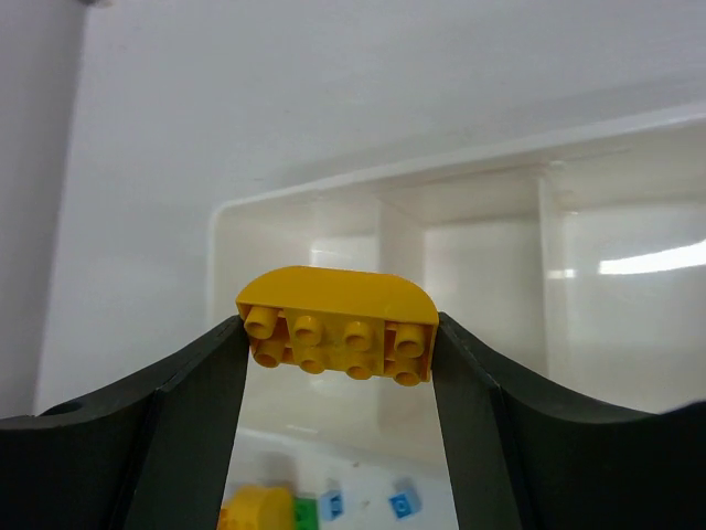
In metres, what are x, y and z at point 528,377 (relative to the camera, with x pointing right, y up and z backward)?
(0.036, -0.023, -0.091)

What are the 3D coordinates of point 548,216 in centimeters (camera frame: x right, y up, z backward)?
(10.8, 2.9, -24.3)

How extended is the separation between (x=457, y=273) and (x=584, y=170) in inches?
4.24

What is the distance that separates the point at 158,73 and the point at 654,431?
0.58 meters

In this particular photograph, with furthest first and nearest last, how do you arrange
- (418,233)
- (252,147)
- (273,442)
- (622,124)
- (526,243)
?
(252,147) → (273,442) → (418,233) → (526,243) → (622,124)

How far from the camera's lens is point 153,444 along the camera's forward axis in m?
0.08

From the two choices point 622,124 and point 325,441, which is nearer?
point 622,124

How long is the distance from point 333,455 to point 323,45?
33.1cm

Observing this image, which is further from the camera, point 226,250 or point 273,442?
point 273,442

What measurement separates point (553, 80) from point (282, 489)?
1.103 feet

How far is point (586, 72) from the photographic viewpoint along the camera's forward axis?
0.25 meters

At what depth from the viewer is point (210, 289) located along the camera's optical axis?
10.99 inches

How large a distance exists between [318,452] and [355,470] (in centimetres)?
3.5

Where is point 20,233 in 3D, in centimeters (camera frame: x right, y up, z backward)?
(-49.3, 5.1, -63.5)

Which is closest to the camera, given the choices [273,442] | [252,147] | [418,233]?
[418,233]

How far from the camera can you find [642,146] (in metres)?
0.17

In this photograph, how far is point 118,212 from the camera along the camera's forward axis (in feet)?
1.72

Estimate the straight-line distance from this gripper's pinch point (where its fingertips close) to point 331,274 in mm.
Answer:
20

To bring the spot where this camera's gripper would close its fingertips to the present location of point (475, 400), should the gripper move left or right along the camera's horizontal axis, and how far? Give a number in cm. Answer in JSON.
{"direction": "right", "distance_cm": 3.1}

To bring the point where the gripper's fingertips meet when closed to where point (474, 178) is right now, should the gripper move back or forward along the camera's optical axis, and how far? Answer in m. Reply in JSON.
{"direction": "forward", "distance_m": 0.059}

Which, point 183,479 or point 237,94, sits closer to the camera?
point 183,479

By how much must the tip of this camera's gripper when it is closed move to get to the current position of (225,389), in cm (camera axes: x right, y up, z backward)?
(-3.1, -1.4, 2.8)

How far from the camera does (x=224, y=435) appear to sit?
0.12 metres

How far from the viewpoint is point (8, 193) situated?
24.43 inches

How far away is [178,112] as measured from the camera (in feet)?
1.56

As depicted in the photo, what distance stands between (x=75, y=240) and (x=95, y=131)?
0.15m

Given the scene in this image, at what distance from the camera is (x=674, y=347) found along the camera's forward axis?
0.22 m
